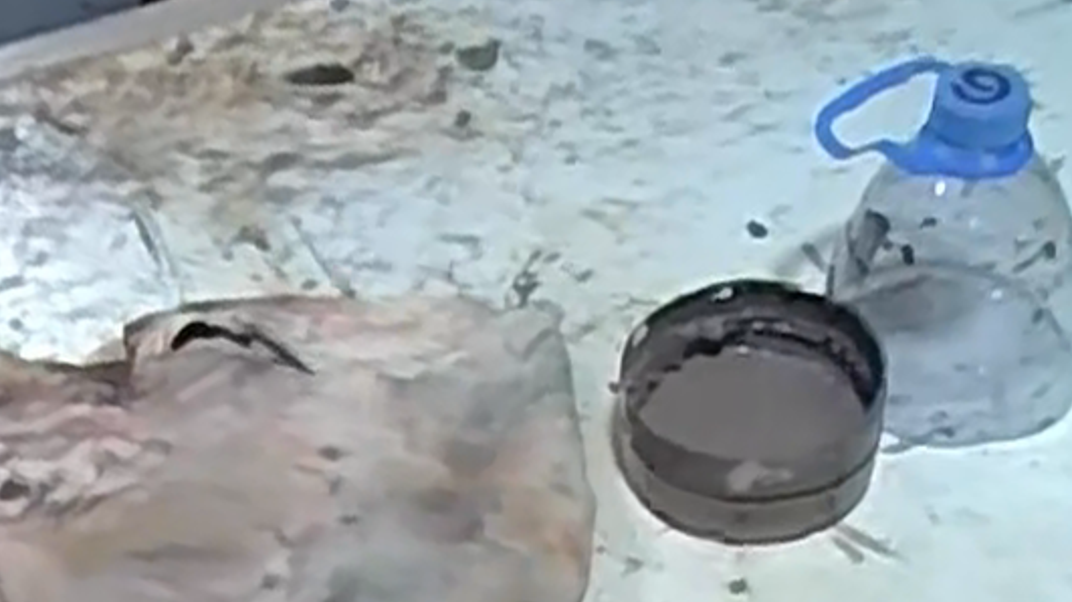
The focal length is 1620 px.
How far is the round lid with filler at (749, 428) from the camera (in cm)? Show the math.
Edges: (611, 414), (884, 414)
Physical size ≈ 9.5 cm
Size in pixels = 884 - 611 = 273 px
Depth = focal length * physical size / size in pixels = 1620 * 9.5 / 273 = 56.4 cm
